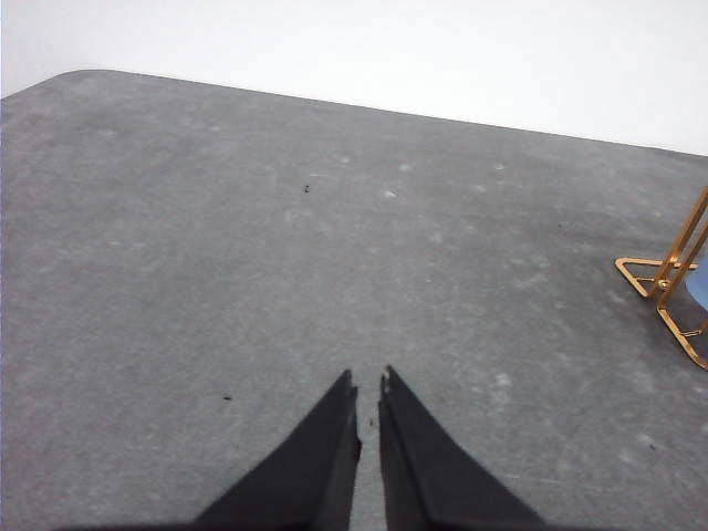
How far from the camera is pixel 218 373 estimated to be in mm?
267

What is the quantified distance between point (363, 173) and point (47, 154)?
29.1 cm

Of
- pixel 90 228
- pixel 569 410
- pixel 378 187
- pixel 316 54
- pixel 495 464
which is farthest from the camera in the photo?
pixel 316 54

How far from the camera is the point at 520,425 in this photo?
0.873 feet

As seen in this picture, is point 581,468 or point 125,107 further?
point 125,107

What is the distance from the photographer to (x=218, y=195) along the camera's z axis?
43.3cm

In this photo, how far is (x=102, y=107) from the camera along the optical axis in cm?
57.0

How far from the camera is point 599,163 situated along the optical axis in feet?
2.090

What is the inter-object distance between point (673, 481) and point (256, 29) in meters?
0.652

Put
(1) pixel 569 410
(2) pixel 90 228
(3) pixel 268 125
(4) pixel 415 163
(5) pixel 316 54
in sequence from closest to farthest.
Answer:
1. (1) pixel 569 410
2. (2) pixel 90 228
3. (4) pixel 415 163
4. (3) pixel 268 125
5. (5) pixel 316 54

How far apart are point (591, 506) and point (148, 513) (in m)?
0.193

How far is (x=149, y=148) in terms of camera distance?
0.494m

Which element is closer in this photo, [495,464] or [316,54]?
[495,464]

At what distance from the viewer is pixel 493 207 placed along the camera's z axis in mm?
486

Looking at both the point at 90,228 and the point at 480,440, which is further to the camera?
the point at 90,228

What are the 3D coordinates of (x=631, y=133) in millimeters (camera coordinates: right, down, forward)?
(369, -185, 710)

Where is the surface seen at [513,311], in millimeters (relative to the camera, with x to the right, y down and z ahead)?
(101, 32, 350)

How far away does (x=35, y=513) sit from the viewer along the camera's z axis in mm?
195

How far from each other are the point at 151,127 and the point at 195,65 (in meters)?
0.191

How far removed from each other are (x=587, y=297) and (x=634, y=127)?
44.3 cm

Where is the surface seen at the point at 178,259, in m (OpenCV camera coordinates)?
(-0.131, -0.004, 0.348)

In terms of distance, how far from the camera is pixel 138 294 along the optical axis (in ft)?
1.022

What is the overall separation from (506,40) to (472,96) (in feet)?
0.259
